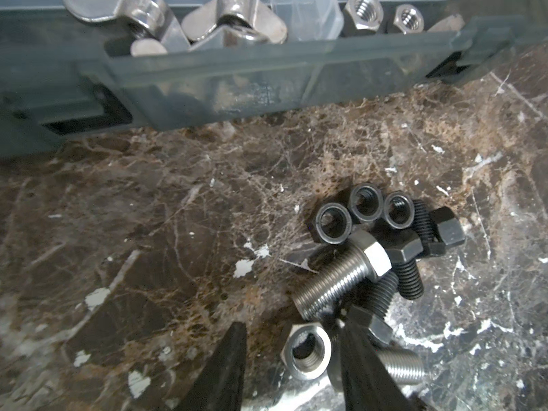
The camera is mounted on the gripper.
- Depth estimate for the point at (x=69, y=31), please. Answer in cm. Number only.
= 12.0
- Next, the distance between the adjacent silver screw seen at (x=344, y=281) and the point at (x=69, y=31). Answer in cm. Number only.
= 17.4
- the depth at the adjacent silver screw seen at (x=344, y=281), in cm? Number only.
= 11.0
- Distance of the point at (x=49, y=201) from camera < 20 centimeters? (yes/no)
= yes
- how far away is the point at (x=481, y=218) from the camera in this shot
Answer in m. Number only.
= 0.149
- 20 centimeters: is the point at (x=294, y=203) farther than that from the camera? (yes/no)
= no
